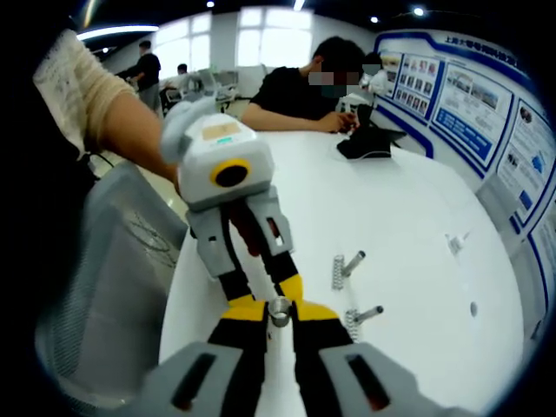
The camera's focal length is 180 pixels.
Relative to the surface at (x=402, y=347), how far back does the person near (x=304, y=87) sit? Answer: Roughly 386 millimeters
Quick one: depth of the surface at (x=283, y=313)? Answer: Roughly 117 millimeters
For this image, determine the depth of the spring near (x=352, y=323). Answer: Roughly 202 millimeters
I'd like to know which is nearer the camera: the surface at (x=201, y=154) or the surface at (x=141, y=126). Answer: The surface at (x=201, y=154)
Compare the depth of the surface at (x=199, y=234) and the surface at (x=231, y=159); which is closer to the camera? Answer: The surface at (x=231, y=159)
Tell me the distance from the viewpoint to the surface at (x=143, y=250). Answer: Roughly 253 millimeters
